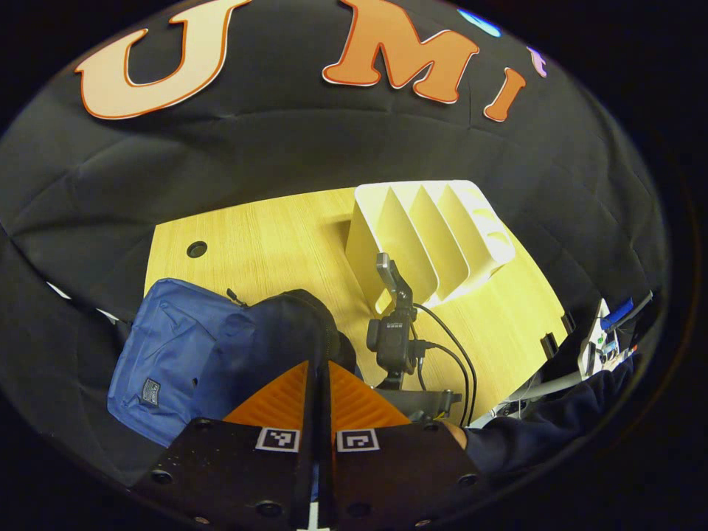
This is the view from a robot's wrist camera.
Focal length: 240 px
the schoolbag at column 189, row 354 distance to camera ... 267 mm
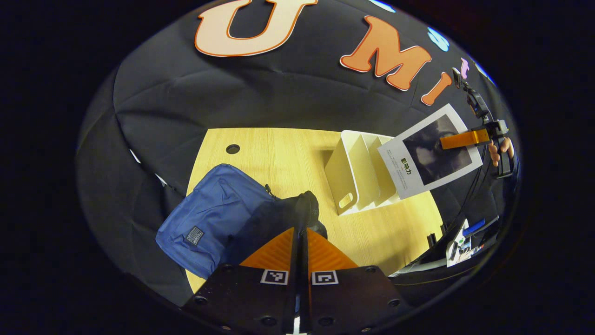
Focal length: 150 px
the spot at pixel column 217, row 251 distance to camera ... 246 mm
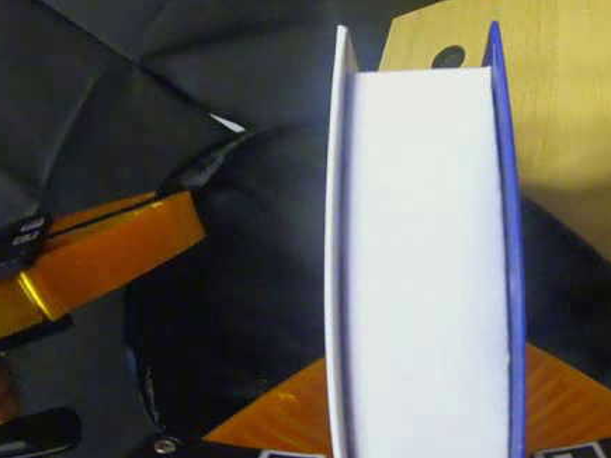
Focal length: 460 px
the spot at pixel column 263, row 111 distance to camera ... 778 mm
